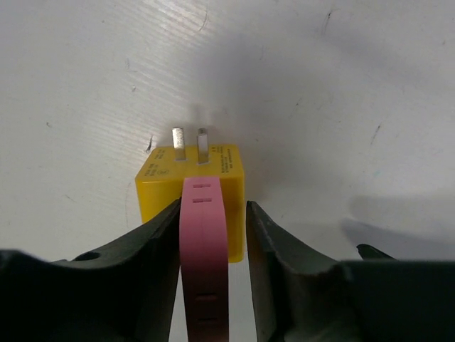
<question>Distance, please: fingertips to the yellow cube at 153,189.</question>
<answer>3.4cm.</answer>
